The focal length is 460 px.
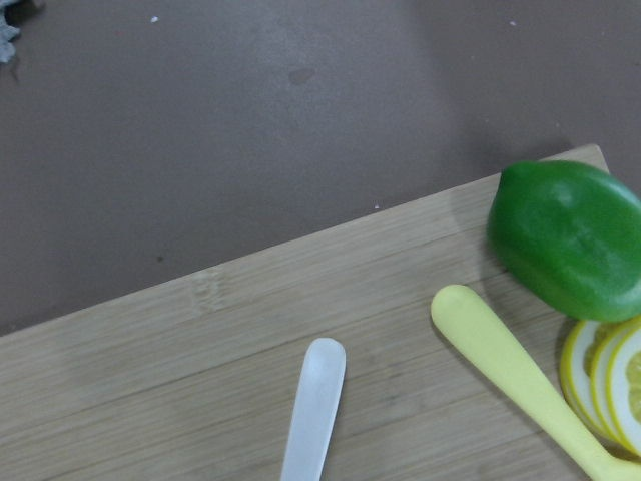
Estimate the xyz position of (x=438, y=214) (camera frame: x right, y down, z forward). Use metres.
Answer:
(0.052, -0.011, 0.205)

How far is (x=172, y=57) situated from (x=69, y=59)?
0.053 metres

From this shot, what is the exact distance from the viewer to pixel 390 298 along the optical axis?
201mm

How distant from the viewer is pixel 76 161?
228 millimetres

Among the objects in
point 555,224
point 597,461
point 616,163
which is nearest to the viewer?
point 555,224

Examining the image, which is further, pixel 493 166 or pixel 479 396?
pixel 493 166

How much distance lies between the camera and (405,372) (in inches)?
7.73

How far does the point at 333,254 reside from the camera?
0.668ft

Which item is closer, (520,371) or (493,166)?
(520,371)

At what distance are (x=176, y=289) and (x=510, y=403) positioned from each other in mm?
150

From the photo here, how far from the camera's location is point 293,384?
0.645 ft

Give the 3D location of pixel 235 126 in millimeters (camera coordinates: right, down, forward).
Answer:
(-42, -56, 229)

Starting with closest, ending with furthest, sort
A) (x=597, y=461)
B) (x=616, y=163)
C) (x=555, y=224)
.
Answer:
(x=555, y=224), (x=597, y=461), (x=616, y=163)

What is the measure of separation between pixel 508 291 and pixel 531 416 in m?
0.051

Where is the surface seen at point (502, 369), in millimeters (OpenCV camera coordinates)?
(73, 53, 188)

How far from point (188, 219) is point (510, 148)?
0.524 feet

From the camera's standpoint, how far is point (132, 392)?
0.197 meters

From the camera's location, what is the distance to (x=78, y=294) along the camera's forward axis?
219 millimetres

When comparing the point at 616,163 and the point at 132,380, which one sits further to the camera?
the point at 616,163

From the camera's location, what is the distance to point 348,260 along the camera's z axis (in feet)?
0.667

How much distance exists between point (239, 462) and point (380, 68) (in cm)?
19.3

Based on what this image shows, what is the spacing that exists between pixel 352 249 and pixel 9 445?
16.8 cm

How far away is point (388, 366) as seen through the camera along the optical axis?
0.646ft
